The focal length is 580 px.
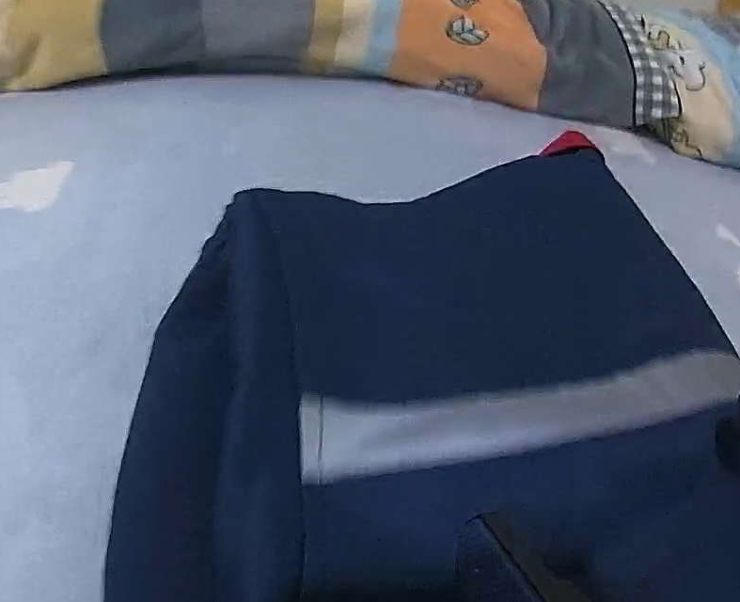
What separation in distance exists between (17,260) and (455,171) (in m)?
0.327

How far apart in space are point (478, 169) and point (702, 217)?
23.0 cm

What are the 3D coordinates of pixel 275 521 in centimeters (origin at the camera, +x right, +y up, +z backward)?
(-2.2, -5.5, -13.6)

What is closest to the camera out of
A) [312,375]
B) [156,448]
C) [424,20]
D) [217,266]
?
[156,448]

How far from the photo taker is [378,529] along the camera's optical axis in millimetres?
144

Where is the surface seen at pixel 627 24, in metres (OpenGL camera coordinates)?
(0.330, 0.326, -0.594)

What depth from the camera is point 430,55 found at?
579mm

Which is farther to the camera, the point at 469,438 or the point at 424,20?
the point at 424,20

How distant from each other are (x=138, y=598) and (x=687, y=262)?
42.5 cm

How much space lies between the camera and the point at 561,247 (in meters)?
0.249

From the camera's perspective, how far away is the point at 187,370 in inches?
6.90

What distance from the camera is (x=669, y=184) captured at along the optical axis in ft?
1.729

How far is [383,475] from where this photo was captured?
15.7 cm

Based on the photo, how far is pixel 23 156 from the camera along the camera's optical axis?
0.406 metres

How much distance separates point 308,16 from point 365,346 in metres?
0.469

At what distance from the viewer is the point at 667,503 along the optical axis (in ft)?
0.544

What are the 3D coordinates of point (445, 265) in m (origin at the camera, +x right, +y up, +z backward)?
(0.031, 0.014, -0.232)

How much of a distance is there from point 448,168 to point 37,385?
0.346m

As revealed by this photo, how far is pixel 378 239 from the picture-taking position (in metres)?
0.233

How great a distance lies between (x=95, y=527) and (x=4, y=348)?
115mm

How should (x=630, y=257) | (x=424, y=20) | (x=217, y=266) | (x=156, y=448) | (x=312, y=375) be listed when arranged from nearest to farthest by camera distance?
(x=156, y=448), (x=312, y=375), (x=217, y=266), (x=630, y=257), (x=424, y=20)

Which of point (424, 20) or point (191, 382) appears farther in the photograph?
point (424, 20)

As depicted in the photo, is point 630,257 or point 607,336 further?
point 630,257
